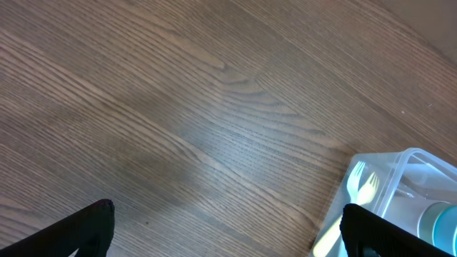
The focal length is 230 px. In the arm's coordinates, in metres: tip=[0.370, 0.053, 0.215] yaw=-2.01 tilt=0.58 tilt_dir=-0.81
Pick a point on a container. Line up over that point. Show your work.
Container: pixel (416, 175)
Where the gripper would land: (189, 167)
Gap right in the picture ≈ 0.328 m
Gap up in the picture ≈ -0.013 m
Picture right, in the arm's axes = (cos(yaw), sin(yaw)) = (cos(-2.01), sin(-2.01)) = (-0.425, -0.905)
Picture up, in the arm's axes = (-sin(yaw), cos(yaw)) = (0.905, -0.425)
Move = gap right · picture right + gap up · picture up = 0.328 · (-0.425, -0.905) + (-0.013) · (0.905, -0.425) = (-0.151, -0.291) m
Target = tip + move = (0.370, 0.053) + (-0.151, -0.291) = (0.219, -0.238) m
Length of the move = √((-0.151)² + (-0.291)²) = 0.328 m
Lined up before the move (within 0.02 m)? 0.328 ≥ 0.02, so no
